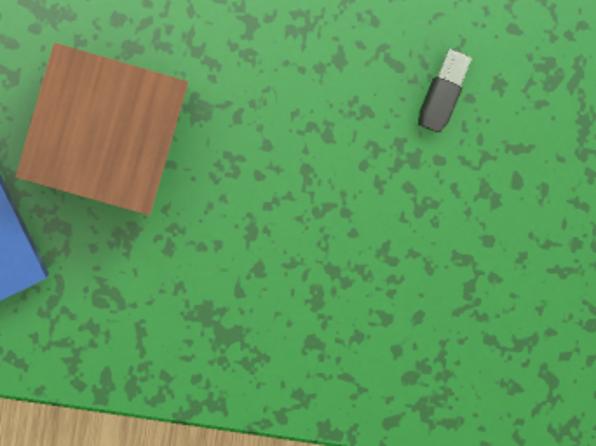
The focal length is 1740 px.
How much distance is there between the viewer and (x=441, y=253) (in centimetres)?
86.0

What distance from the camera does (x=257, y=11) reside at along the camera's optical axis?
0.844 meters

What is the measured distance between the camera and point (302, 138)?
850 mm

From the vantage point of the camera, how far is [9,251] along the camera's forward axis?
2.666 feet

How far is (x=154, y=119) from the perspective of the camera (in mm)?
780

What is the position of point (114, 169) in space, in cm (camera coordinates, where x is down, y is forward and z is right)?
(-2.4, 77.9, -8.2)

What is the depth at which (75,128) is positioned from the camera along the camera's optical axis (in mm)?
777

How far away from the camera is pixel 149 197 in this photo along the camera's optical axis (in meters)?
0.782

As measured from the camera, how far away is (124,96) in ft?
2.553

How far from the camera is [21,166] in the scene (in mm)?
775
